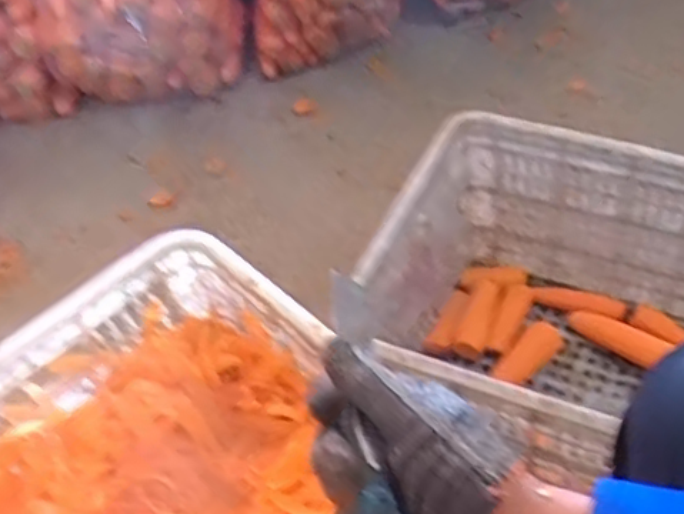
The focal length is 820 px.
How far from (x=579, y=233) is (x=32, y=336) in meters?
0.659

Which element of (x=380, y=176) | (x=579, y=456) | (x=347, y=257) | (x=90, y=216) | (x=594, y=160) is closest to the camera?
(x=579, y=456)

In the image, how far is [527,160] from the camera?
100.5 centimetres

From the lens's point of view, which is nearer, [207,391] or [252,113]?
[207,391]

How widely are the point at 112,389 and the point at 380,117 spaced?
0.812m

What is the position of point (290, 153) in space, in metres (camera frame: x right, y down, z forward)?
(-0.092, -0.189, 1.552)

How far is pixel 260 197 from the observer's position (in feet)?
4.875

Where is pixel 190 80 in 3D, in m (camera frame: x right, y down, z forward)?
(-0.281, -0.330, 1.620)

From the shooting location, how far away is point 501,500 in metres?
0.379

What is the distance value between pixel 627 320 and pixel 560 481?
313 mm

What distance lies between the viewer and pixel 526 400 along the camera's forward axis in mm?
734

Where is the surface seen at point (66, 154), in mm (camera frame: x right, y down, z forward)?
(-503, -185, 1594)

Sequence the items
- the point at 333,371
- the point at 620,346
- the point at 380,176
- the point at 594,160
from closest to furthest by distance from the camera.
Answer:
the point at 333,371
the point at 594,160
the point at 620,346
the point at 380,176

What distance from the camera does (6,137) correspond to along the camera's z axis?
5.292ft

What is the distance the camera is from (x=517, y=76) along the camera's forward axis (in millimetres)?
1527

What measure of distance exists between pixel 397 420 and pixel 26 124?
1407 millimetres

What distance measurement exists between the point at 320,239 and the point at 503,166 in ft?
1.232

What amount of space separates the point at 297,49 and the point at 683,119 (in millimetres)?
715

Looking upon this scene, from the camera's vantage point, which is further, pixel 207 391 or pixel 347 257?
pixel 347 257

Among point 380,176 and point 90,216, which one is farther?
point 90,216

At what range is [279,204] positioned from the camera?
1.453 meters

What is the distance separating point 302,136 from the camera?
5.156ft

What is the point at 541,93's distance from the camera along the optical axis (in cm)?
149.9
